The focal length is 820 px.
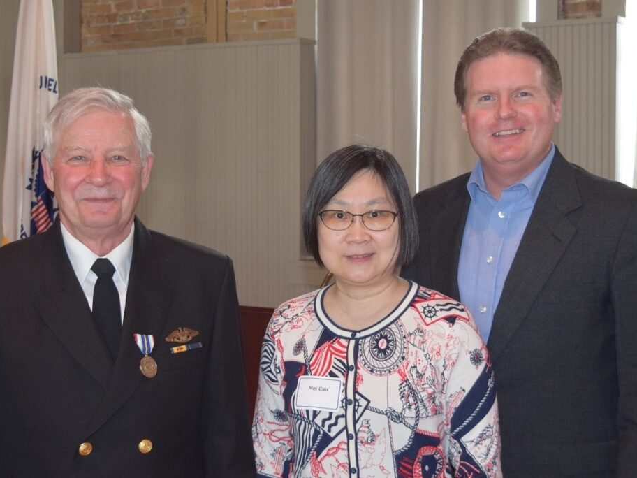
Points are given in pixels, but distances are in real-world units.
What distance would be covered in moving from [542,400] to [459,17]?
370 centimetres

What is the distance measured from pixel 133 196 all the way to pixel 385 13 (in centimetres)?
385

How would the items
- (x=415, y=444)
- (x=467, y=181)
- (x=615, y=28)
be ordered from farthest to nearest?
(x=615, y=28) > (x=467, y=181) > (x=415, y=444)

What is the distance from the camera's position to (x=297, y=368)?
1815mm

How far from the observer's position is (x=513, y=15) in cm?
497

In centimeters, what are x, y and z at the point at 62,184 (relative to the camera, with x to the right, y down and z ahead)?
(-60, -13, 191)

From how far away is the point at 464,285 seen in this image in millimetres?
2065

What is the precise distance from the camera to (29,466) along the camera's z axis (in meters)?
1.80

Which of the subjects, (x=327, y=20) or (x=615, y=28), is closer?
(x=615, y=28)

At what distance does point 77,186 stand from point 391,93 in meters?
3.79

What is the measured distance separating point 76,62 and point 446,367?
547cm

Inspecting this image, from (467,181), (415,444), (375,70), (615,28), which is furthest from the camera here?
(375,70)

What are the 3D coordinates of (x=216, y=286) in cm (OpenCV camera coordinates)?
(-25, 12, 204)

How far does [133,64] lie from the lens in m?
6.21

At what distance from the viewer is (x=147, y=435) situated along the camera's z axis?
1853 mm

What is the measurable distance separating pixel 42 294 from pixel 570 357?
1217mm

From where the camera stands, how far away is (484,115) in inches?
79.7

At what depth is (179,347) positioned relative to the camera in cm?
192

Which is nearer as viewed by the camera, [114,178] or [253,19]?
[114,178]

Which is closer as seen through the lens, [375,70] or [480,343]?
[480,343]

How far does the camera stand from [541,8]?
4.85 m

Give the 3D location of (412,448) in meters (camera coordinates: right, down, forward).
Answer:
(0.20, 0.44, 1.71)

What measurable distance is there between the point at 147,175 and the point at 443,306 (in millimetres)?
802
